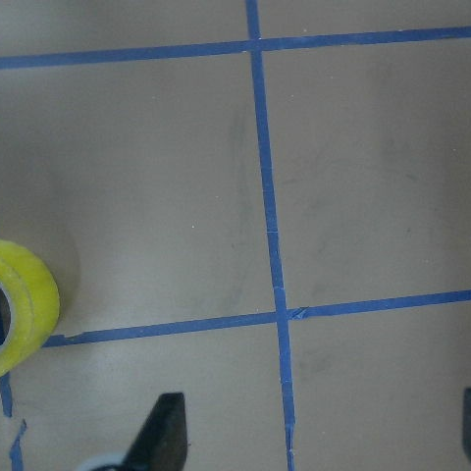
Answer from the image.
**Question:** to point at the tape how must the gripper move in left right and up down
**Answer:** Go 0.216 metres to the left and 0.004 metres up.

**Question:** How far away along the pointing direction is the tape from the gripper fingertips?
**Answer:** It's 0.191 metres.

